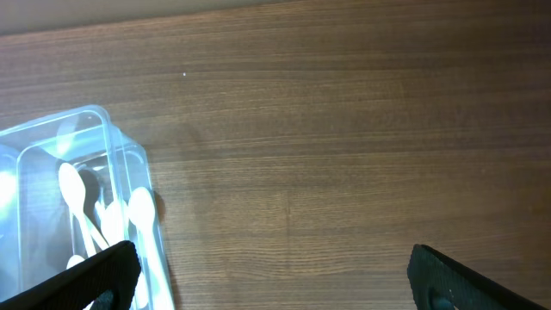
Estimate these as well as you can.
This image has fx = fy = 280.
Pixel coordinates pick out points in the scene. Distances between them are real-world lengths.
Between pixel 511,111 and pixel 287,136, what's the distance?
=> Roughly 296 millimeters
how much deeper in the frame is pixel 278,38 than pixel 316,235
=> Roughly 75 millimeters
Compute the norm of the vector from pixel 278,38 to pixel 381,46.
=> Roughly 149 millimeters
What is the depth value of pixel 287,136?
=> Roughly 369 millimeters
